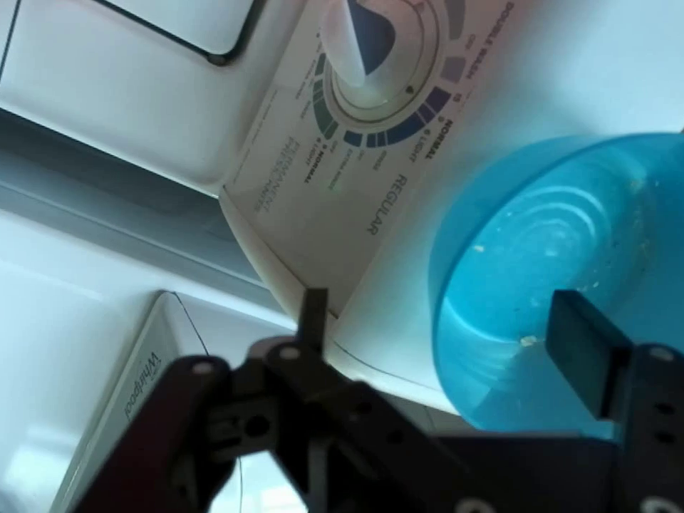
farther target (the cup seen at <523, 243>, the surface at <167, 330>): the surface at <167, 330>
depth gap the surface at <176, 323> vs the surface at <240, 231>: 6.5 cm
the surface at <54, 434> range from camera: 44.7 cm
depth excess of the surface at <258, 107> over the surface at <290, 343>: 23.2 cm
3D dist the cup seen at <523, 243> to the surface at <543, 445>: 13.0 cm
the surface at <240, 231> to the surface at <167, 330> dist: 11.2 cm
the surface at <543, 445> observed depth: 9.3 cm
